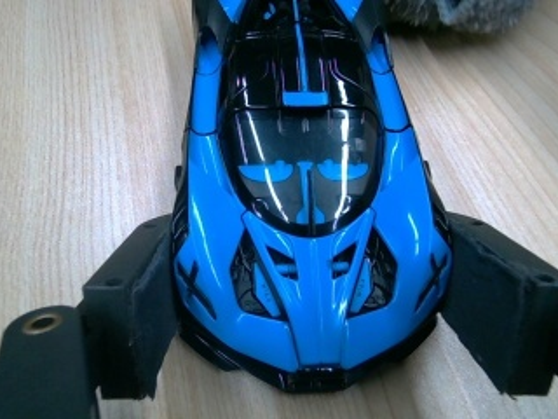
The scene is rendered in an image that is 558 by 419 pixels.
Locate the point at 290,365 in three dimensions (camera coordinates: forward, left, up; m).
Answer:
(0.071, -0.002, -0.029)

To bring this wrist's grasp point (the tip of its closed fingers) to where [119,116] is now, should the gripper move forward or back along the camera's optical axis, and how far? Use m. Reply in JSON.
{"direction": "forward", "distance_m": 0.023}

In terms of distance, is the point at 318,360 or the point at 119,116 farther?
the point at 119,116

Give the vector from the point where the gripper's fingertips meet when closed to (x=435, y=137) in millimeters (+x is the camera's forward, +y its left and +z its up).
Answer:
(24, -48, 32)

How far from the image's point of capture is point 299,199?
0.262 feet

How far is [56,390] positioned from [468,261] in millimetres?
73

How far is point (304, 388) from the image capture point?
7.2 cm

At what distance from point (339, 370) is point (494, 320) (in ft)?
0.099

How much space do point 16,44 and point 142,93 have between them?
61 mm

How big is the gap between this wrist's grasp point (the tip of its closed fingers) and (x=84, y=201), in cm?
7.0

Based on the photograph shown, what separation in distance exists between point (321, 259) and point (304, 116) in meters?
0.032

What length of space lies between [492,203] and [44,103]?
0.160 meters

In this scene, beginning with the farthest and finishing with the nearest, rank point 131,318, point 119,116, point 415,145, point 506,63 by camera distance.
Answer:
point 506,63, point 119,116, point 415,145, point 131,318

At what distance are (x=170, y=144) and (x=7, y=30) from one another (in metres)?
0.094

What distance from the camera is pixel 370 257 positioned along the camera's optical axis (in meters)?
0.078

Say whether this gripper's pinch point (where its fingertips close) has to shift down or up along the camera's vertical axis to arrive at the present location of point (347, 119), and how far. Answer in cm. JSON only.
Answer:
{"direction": "up", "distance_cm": 2.7}

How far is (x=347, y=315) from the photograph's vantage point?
0.242 ft

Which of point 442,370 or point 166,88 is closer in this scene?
point 442,370

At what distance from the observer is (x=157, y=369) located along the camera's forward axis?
7.1cm

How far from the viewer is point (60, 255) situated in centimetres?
11.0

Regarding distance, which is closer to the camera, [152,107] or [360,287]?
[360,287]

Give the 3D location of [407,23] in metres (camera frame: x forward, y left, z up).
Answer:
(0.166, -0.056, 0.081)

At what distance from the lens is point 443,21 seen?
0.149m

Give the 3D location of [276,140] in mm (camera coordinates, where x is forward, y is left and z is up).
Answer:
(84, 1, 15)

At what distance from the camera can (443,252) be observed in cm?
8.0

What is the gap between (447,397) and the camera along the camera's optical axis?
9.6cm

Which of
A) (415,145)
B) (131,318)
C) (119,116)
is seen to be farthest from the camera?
(119,116)
